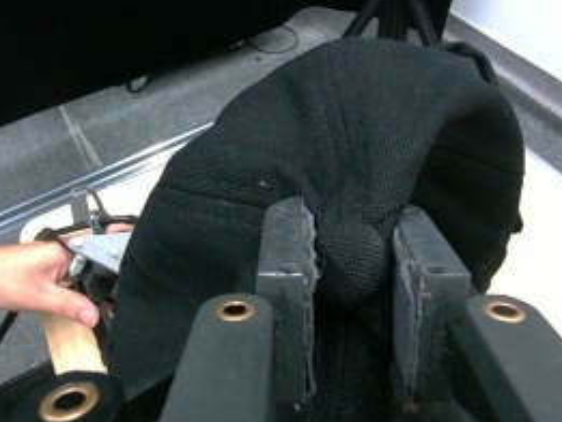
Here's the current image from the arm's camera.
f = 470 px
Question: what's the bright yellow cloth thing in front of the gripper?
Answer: it's not yellow, it's black

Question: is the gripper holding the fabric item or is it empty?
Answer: the gripper's jaws are closed around a bunched-up part of the fabric.

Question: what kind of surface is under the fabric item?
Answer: a white tabletop

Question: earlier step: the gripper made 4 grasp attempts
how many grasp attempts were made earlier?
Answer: 4 attempts

Question: Point (218, 326) or point (158, 272), farther from camera?
Answer: point (158, 272)

Question: In the actual world, point (532, 205) is how far from the cap @ (352, 153) in cm? No need to be exact. Digits only.
Answer: 51

Question: I'd like the distance from the camera to the cap @ (352, 153). Use cm. No need to be exact. Digits only.
Answer: 12

